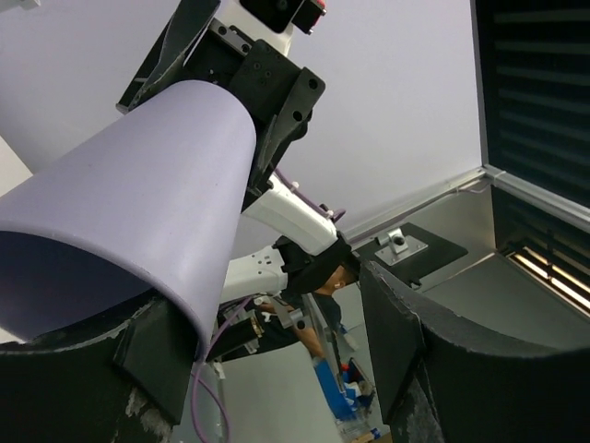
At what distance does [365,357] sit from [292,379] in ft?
2.55

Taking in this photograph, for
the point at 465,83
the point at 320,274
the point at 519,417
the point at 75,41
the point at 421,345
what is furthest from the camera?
the point at 465,83

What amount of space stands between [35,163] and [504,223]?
359.9 centimetres

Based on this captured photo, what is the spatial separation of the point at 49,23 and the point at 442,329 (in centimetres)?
77.6

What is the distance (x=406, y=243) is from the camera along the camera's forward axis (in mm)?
991

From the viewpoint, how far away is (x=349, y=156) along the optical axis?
33.87 inches

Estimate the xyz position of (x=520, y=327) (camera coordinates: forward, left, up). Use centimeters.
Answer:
(288.9, -178.4, -83.3)

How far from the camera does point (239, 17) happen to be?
0.899 ft

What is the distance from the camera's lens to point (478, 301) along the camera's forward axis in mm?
3187

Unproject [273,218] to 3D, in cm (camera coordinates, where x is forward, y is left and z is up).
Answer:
(46.5, 3.5, 0.8)

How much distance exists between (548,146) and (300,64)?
7.597ft

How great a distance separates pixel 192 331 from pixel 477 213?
3.53 metres

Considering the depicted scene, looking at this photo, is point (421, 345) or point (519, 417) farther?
point (421, 345)

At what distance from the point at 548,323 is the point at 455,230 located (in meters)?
1.03

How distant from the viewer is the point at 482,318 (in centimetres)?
304.0

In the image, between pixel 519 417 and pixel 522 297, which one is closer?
pixel 519 417

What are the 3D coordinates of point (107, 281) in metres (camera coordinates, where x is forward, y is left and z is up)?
(0.161, 0.087, -0.026)

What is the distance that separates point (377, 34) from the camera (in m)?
0.74

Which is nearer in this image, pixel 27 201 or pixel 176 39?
pixel 27 201

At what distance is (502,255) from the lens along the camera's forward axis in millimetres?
3562

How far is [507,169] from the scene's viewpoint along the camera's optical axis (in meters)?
2.84

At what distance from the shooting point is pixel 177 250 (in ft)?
0.37

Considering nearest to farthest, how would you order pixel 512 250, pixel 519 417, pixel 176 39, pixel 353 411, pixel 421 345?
1. pixel 519 417
2. pixel 421 345
3. pixel 176 39
4. pixel 353 411
5. pixel 512 250
